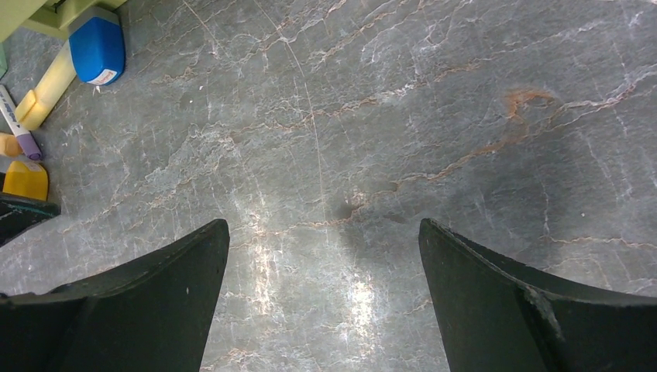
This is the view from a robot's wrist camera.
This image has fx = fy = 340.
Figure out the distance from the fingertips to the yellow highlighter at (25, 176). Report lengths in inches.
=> 13.7
